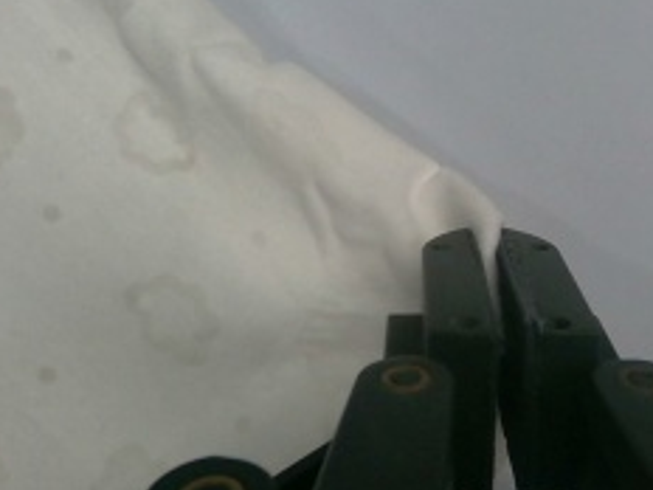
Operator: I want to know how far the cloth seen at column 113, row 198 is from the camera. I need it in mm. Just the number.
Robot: 104
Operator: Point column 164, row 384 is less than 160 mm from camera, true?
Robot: yes
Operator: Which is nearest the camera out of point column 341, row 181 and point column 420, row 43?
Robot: point column 341, row 181
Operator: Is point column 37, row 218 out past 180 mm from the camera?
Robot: no
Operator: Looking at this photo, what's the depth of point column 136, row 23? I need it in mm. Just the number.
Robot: 109
